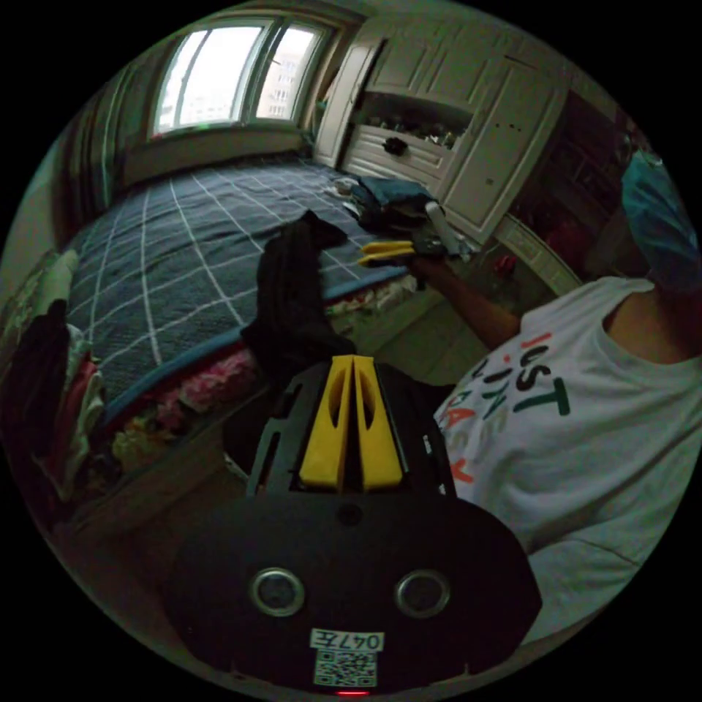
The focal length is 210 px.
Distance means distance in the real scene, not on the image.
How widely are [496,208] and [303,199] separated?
4.289ft

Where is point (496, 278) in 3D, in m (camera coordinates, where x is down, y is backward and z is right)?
(-0.602, -1.289, 1.101)

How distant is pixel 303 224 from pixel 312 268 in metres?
0.25

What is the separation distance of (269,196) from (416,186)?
836mm

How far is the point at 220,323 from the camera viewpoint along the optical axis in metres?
0.40

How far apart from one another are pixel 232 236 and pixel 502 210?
1.64 meters

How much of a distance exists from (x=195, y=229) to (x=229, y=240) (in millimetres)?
198

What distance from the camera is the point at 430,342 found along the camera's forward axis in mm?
1401

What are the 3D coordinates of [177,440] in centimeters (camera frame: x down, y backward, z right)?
(15.9, -28.4, -33.3)

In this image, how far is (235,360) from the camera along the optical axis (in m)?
0.37

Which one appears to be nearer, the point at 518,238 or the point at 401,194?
the point at 401,194

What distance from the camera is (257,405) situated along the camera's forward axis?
396 millimetres

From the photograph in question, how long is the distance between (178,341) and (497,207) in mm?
1831

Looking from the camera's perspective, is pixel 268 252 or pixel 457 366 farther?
pixel 457 366

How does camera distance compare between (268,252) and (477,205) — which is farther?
(477,205)

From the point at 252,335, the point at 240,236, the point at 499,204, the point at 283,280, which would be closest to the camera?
the point at 252,335

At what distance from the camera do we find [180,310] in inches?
14.98

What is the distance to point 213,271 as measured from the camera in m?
0.48

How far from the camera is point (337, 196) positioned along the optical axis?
1098mm

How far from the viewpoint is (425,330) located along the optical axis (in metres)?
1.45

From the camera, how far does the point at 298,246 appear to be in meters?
0.61

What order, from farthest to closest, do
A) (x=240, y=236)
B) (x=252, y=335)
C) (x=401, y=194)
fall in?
(x=401, y=194)
(x=240, y=236)
(x=252, y=335)

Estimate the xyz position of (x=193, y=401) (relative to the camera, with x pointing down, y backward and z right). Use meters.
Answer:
(0.082, -0.308, -0.296)
